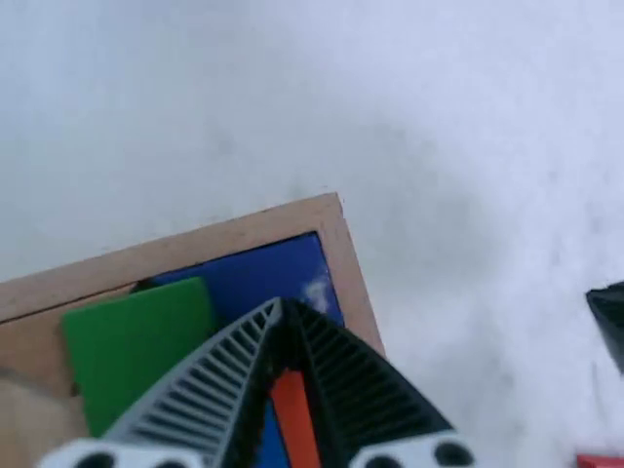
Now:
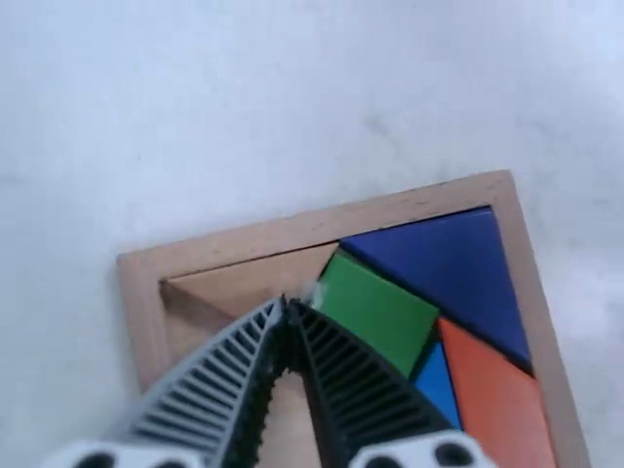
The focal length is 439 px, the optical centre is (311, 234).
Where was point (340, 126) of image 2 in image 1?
[163, 151]
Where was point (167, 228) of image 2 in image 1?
out of view
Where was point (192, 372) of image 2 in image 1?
on the gripper
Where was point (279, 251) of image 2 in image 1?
[85, 295]
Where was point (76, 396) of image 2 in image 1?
out of view
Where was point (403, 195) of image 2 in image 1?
[222, 226]
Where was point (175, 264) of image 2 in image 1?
out of view
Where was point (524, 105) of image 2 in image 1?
[362, 120]
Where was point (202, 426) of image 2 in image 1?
on the gripper
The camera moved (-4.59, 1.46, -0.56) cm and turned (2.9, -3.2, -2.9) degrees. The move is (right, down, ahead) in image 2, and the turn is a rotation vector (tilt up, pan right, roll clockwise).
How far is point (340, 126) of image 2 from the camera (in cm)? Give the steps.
Same point in image 1: (163, 151)
Lens distortion: small
With the camera's turn undone = (163, 151) rotated by (-2.9, 3.2, 2.9) degrees = (195, 168)
Parallax in x = 195 - 340 = -145 px
Pixels from centre = 195 - 311 = -116 px
Depth = (focal length * move right - pixels from centre * move ahead) / parallax = (439 * (-4.59) - (-116) * (-0.56)) / (-145) = (-2015.01 - 64.96) / (-145) = -2079.97 / (-145) = 14.3 cm
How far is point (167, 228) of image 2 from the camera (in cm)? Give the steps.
Same point in image 1: out of view, so can't triangulate
Depth by eye: about 13.3 cm
